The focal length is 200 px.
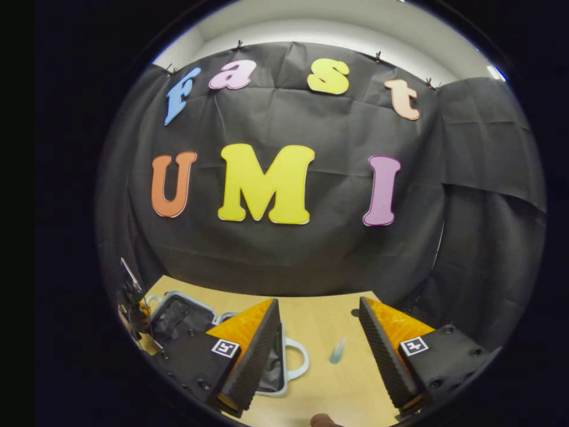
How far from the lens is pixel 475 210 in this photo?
2.003ft

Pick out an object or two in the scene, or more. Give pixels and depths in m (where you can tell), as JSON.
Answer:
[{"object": "table", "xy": [320, 320], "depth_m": 0.623}, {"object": "tube", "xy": [337, 350]}]

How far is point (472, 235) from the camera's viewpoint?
61.5 cm

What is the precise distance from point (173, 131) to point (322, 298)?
110.3 cm

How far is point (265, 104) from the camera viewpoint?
70.5cm

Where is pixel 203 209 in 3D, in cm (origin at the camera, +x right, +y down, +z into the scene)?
(-34.0, -2.8, 75.8)

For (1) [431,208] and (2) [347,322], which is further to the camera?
(1) [431,208]

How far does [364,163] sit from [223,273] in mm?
793

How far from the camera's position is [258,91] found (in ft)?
2.283

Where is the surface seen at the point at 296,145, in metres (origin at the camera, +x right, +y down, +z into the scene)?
(0.039, -0.304, 0.718)

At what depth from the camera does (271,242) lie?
76.0 cm

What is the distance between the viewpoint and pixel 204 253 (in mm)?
781

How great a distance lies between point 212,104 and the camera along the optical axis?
69.8cm

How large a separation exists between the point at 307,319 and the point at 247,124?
0.904 m

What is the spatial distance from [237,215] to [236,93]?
617 mm

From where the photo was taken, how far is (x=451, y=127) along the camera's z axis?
68.6cm

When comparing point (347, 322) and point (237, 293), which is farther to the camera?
point (237, 293)
